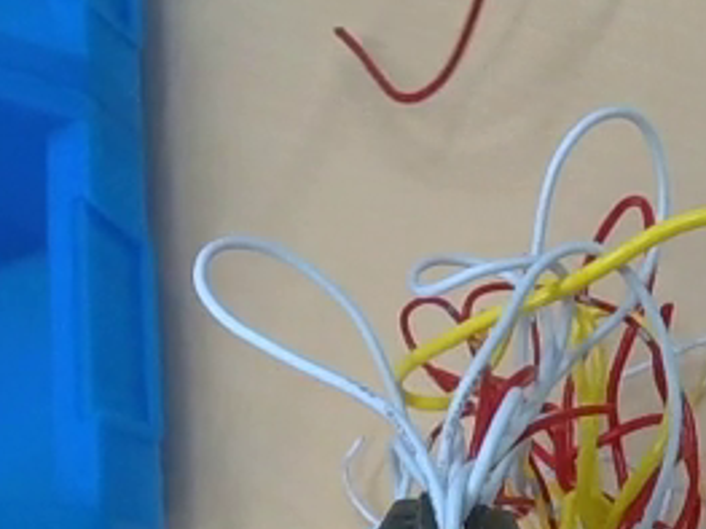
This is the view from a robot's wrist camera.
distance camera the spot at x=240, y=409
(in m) Maybe 0.350 m.
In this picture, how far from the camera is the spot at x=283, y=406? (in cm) Depth: 34.3 cm.
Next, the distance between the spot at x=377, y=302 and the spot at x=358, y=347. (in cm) 1.6 cm
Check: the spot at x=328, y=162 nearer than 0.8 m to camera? yes
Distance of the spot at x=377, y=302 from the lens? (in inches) 13.5 in or so.
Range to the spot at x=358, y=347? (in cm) Its depth is about 34.0 cm.
